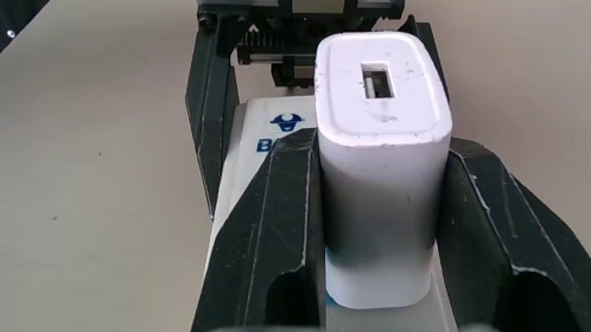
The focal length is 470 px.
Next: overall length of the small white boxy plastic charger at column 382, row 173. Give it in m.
0.058m.
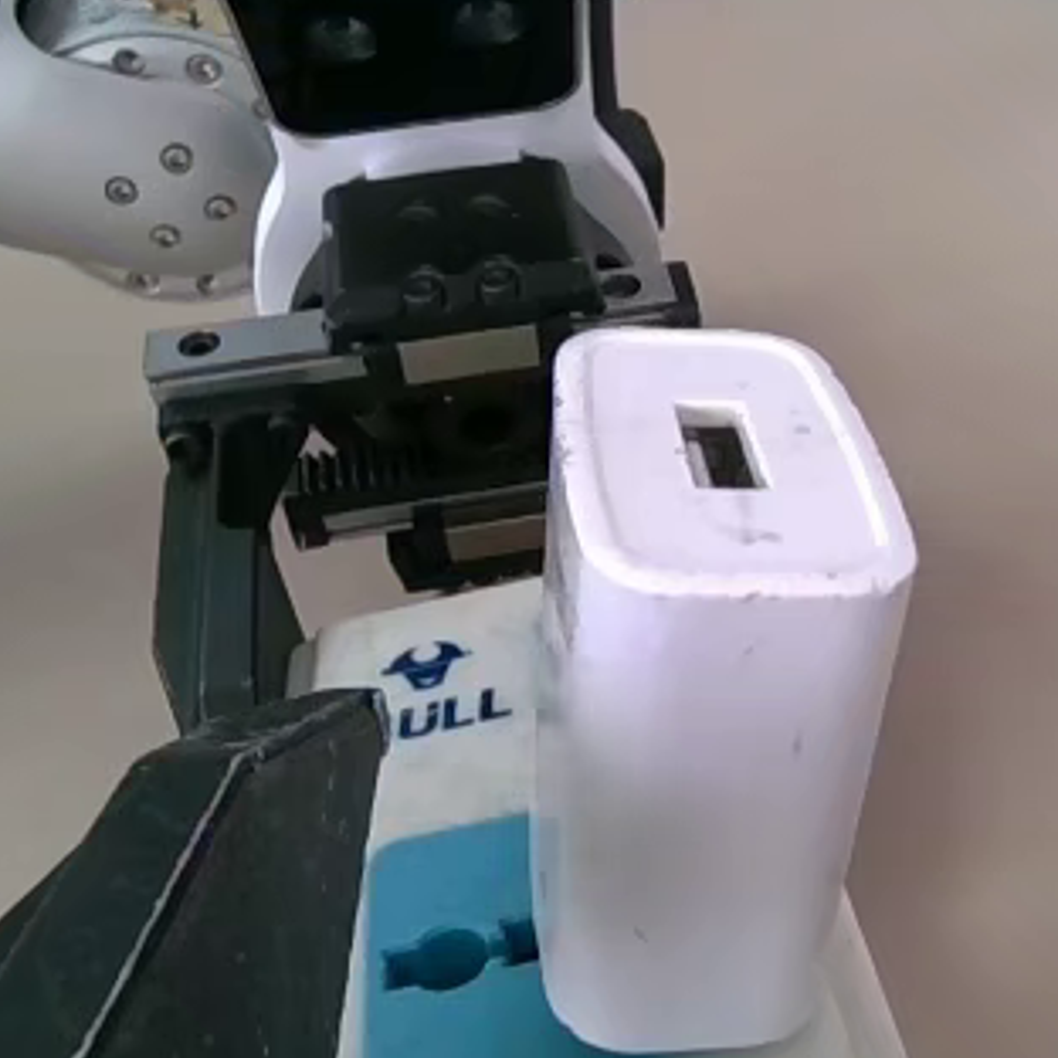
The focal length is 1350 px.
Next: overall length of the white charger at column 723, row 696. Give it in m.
0.065m.
